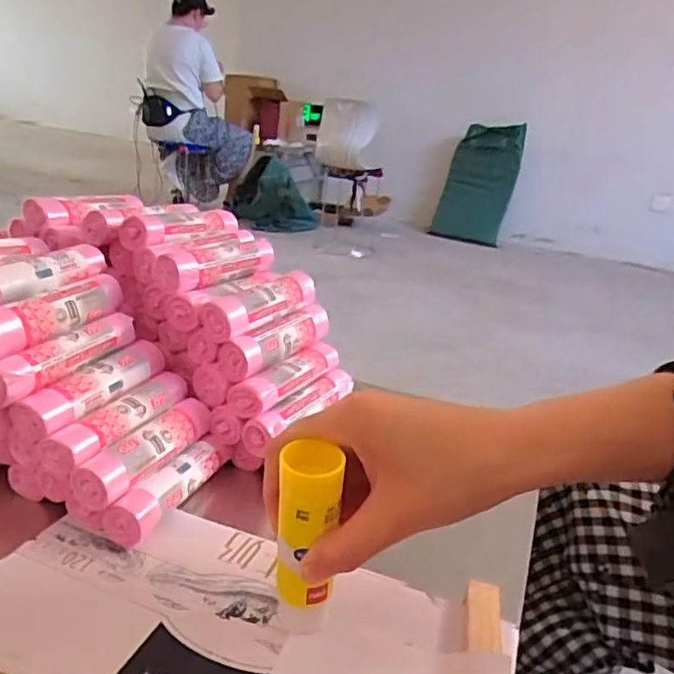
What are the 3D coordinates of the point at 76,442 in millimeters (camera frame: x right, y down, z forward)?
(-157, 63, 355)

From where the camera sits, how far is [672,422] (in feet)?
0.90

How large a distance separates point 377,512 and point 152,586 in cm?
14.6

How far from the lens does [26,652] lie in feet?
0.88

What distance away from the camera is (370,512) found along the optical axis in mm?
269

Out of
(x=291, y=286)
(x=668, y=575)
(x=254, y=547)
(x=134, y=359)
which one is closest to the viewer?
(x=668, y=575)

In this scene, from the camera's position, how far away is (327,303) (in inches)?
109.41

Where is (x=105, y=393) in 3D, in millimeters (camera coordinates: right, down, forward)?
(-154, 38, 397)

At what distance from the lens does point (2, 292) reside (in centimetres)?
37.5

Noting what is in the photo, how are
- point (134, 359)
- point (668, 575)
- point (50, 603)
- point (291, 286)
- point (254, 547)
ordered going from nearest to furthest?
1. point (668, 575)
2. point (50, 603)
3. point (254, 547)
4. point (134, 359)
5. point (291, 286)

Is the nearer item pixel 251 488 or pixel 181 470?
pixel 181 470

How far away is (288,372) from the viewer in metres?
0.46

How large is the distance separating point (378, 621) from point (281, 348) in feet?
0.71

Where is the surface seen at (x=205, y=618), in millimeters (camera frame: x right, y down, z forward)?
(-69, 149, 309)

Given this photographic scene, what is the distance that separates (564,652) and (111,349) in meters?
0.42

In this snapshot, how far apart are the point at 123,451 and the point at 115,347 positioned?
0.10 m

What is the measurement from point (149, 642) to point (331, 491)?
125 mm

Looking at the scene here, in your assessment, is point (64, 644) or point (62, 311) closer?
point (64, 644)

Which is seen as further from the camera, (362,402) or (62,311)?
(62,311)

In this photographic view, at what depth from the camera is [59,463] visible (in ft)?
1.14

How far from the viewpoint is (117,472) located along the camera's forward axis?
0.35m

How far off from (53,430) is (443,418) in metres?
0.23

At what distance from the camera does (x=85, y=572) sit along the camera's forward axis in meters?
0.33
